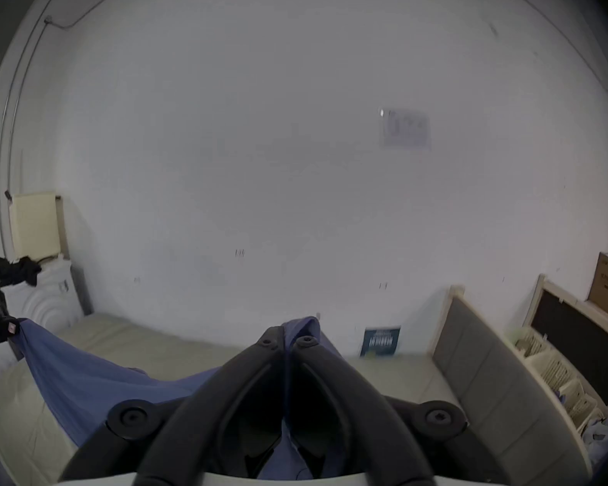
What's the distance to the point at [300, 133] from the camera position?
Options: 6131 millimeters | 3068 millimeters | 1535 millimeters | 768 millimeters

768 millimeters

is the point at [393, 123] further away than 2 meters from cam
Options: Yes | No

No

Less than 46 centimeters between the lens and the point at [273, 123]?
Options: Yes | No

No

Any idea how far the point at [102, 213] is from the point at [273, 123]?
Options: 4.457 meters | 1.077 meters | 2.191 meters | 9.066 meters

1.077 meters

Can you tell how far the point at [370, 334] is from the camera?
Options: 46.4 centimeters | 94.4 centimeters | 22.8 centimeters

94.4 centimeters

